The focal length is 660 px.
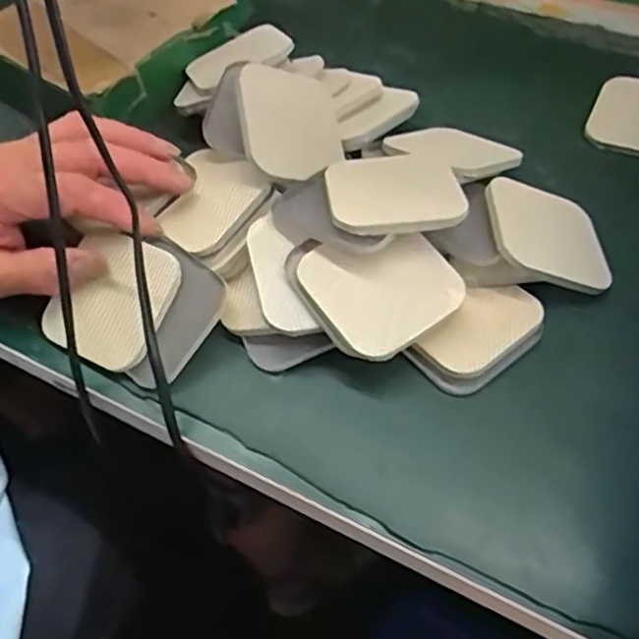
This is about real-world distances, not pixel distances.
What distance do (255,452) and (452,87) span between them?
0.929 feet

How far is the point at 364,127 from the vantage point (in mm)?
385

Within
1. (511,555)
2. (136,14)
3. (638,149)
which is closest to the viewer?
(511,555)

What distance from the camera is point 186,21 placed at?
1.416 feet

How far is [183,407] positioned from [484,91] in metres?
0.287

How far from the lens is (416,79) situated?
1.477ft

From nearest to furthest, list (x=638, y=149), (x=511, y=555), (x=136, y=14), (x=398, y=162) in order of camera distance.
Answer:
(x=511, y=555)
(x=398, y=162)
(x=638, y=149)
(x=136, y=14)

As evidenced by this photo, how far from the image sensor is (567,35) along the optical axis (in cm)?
47.3

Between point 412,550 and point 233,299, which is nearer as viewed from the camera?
point 412,550

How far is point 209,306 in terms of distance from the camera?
0.333 metres

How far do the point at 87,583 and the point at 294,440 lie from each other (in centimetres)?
20.3

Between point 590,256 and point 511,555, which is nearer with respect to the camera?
point 511,555

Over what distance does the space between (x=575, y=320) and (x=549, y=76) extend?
8.11 inches

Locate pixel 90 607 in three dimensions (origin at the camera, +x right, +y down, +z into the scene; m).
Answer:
(-0.143, 0.180, 0.411)

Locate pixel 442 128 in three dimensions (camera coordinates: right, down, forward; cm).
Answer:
(7.7, -11.9, 40.9)

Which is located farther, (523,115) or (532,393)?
(523,115)

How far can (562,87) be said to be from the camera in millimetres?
435

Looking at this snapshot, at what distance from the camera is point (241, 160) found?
36.2 centimetres

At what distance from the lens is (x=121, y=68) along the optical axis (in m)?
0.408

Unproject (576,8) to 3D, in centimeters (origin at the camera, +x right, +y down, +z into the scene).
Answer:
(19.7, -23.8, 50.3)

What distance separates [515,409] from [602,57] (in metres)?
0.285

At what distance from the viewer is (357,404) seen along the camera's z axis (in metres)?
0.312

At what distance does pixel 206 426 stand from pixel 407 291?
11.3cm
